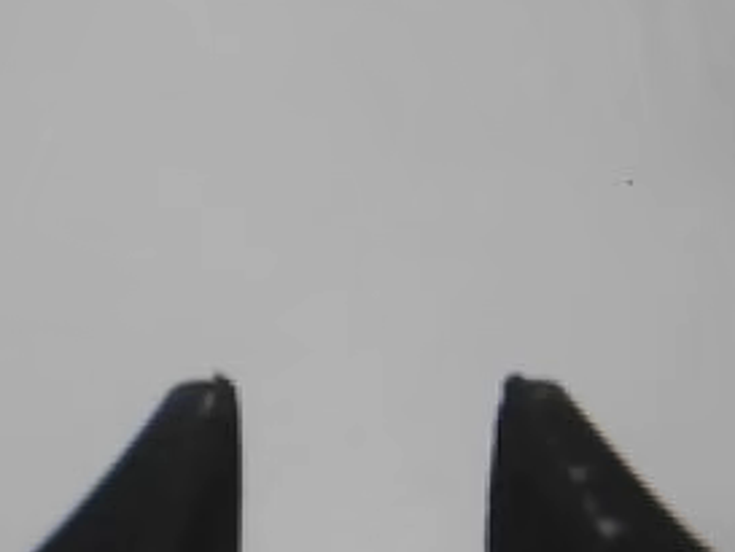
Prompt: If I drew a straight line from the surface at 526,453 to the surface at 125,316, how long would it be? (in centimeters) Format: JSON
Response: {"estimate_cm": 29.2}

Prompt: If I drew a straight line from the surface at 211,117 to the surface at 674,111, how long would it be? (in centimeters) Format: JSON
Response: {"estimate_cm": 14.6}

Prompt: If I drew a straight line from the surface at 380,100 to the surface at 130,60, how long would it be? (in centimeters) Format: JSON
Response: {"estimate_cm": 8.7}

Prompt: How much distance separates the camera from the surface at 125,316? (in centimeters) Format: JSON
Response: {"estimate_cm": 38.4}

Prompt: Which is nearer in depth, the surface at 211,117 or the surface at 526,453? Format: JSON
Response: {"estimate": "surface at 526,453"}

Prompt: the camera and the surface at 674,111 less than 70 cm apart? Format: JSON
Response: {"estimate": true}

Prompt: In this picture, how far from the camera is the surface at 380,100? (in centimeters) Format: JSON
Response: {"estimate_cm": 42.2}

Prompt: Quick one: the surface at 130,60 nearer the lens than the surface at 319,391? Format: JSON
Response: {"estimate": false}

